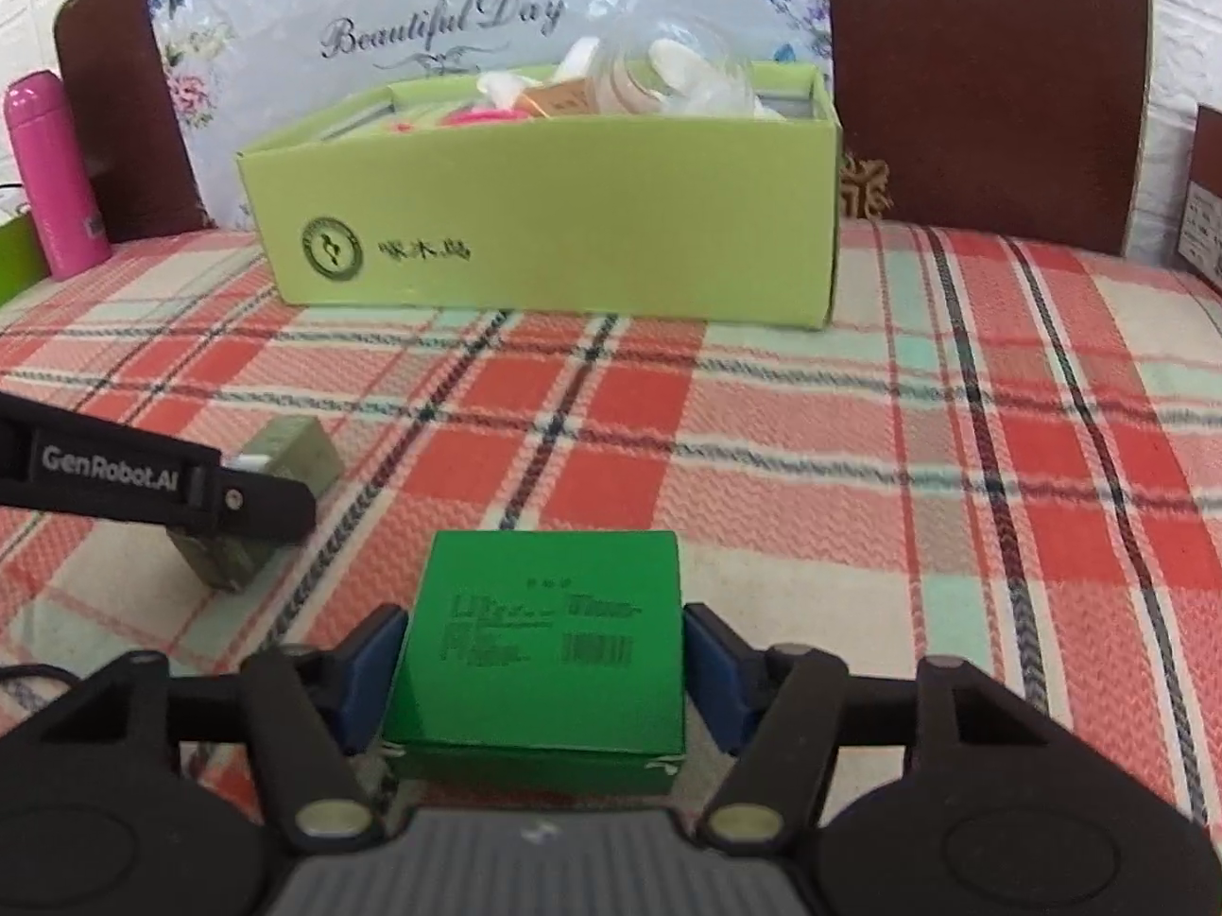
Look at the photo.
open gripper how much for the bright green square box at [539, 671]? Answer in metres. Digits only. 0.051
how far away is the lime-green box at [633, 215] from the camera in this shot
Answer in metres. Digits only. 0.264
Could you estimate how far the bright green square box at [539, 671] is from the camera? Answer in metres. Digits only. 0.120
